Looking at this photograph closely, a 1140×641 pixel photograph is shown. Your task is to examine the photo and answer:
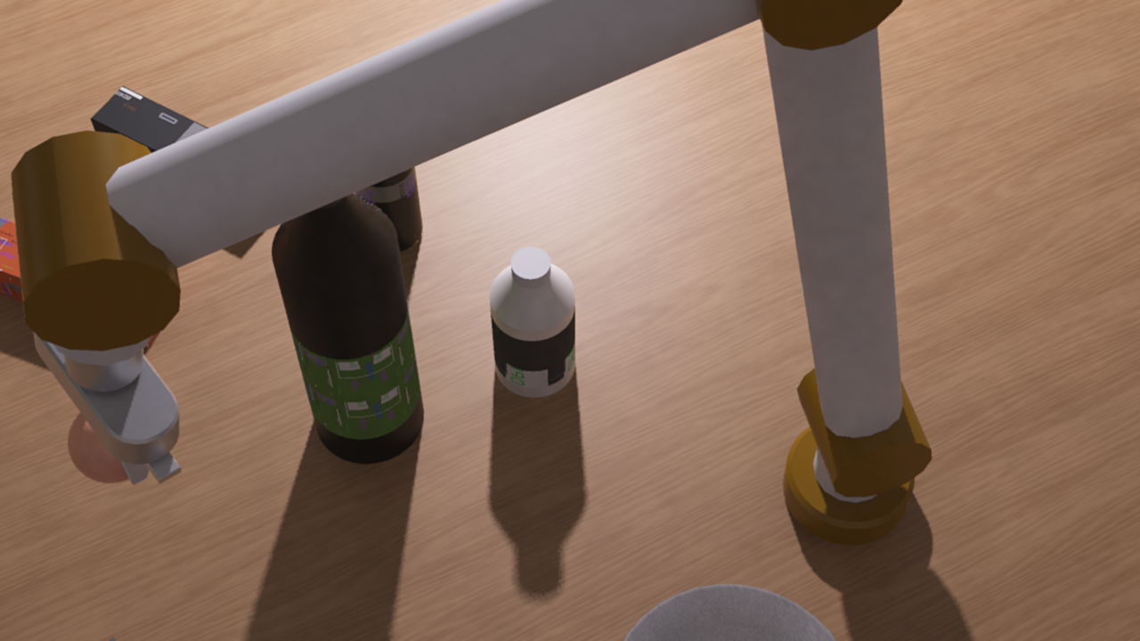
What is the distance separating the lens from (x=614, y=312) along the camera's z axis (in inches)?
56.07

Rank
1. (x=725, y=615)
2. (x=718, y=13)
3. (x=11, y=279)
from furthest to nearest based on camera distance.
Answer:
(x=11, y=279), (x=725, y=615), (x=718, y=13)

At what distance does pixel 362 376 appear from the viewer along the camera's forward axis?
123.7 centimetres

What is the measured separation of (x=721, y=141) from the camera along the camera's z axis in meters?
1.526

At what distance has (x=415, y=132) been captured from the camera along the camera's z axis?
0.804 metres

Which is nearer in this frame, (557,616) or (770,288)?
(557,616)

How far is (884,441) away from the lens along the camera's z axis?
1.191 metres

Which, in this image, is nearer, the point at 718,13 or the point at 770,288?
the point at 718,13

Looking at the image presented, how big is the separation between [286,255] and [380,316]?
83mm

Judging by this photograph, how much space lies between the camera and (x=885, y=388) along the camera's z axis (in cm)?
114.8

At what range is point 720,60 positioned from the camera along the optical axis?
1581 mm

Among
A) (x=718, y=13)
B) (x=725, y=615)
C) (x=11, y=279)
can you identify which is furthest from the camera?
(x=11, y=279)

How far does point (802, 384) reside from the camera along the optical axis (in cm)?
124.8

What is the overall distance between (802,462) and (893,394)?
15.4 cm

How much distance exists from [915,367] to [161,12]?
0.788 metres

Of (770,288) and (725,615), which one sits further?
(770,288)

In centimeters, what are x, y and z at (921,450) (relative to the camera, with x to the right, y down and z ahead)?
(25.1, 9.3, 120.8)

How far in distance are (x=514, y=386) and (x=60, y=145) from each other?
0.593 m

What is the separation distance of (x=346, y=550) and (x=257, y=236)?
0.318 metres

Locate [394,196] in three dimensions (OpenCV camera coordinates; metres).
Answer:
(-0.144, -0.102, 1.391)

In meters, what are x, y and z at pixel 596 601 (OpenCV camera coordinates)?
(0.020, 0.212, 1.277)

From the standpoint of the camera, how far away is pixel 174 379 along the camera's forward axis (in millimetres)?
1390

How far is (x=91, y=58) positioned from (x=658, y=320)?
60.4 centimetres
